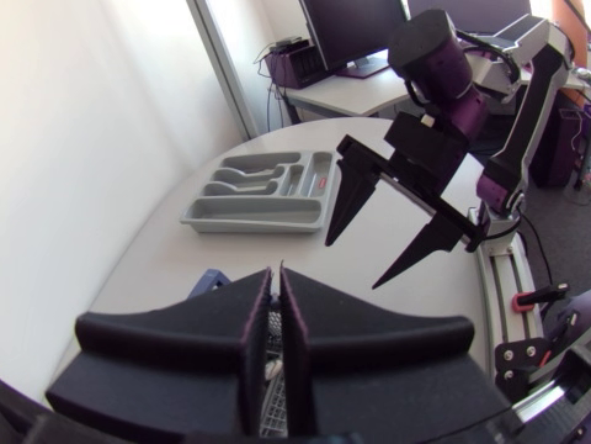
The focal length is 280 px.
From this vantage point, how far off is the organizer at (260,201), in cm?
65.6 cm

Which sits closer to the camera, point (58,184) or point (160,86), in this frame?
point (58,184)

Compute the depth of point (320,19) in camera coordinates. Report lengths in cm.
97.8 cm

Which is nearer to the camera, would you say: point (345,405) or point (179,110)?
point (345,405)

